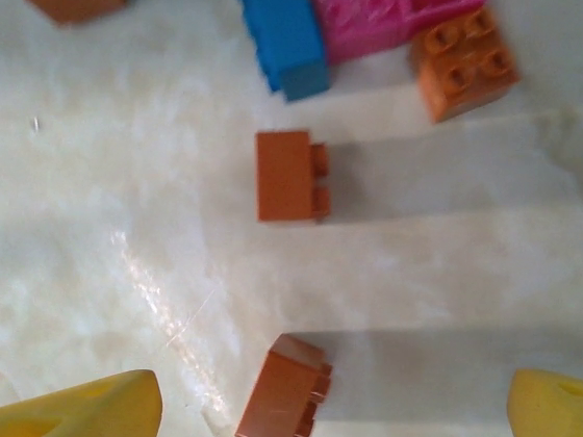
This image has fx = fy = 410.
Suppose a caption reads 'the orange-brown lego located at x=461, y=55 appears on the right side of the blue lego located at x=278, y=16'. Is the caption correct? yes
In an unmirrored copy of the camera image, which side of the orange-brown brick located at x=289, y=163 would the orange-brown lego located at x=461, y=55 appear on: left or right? right
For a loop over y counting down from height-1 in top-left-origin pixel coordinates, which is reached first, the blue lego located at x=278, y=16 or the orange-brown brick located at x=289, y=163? the orange-brown brick
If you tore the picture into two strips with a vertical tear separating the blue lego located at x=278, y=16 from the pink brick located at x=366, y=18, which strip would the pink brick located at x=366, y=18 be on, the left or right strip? right
